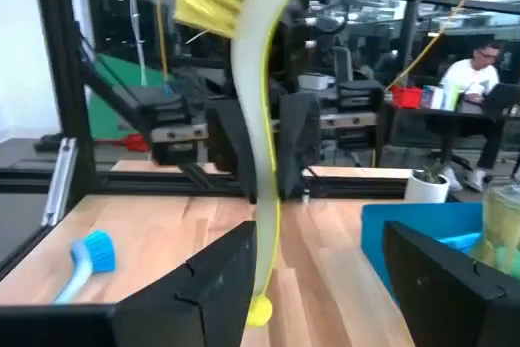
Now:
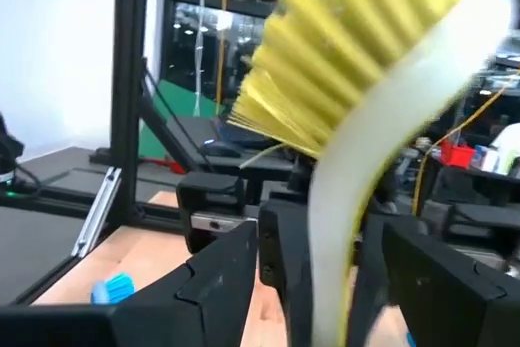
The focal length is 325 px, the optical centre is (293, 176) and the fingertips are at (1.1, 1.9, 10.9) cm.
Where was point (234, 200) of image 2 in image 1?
[182, 115]
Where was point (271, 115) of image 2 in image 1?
[201, 13]
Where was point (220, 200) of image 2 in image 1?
[172, 118]
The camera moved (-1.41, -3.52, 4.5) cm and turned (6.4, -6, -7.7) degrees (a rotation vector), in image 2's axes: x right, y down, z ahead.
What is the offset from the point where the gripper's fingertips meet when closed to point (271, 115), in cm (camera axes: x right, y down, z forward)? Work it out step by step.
Same point in image 1: (201, 13)
Lens distortion: small
With the camera's turn undone = (201, 13) rotated by (-6.4, 6, 7.7) degrees = (259, 51)
Disparity in y = 51 - 115 = -64 px
Pixels from centre = 51 - 176 = -125 px
Depth = (focal length * move down - pixels from centre * move ahead) / disparity = (325 * (-3.52) - (-125) * 4.5) / (-64) = (-1144 - (-562.5)) / (-64) = -581.5 / (-64) = 9.1 cm
Right of the camera = (x - centre x) * depth / focal length = (271 - 293) * 9.1 / 325 = -0.6 cm
Down from the camera = (y - centre y) * depth / focal length = (115 - 176) * 9.1 / 325 = -1.7 cm
Offset = (right, down, depth) - fingertips = (-0.6, -1.7, 9.1) - (1.1, 1.9, 10.9) = (-1.7, -3.6, -1.8) cm
Would closing now pinch that exact spot? no
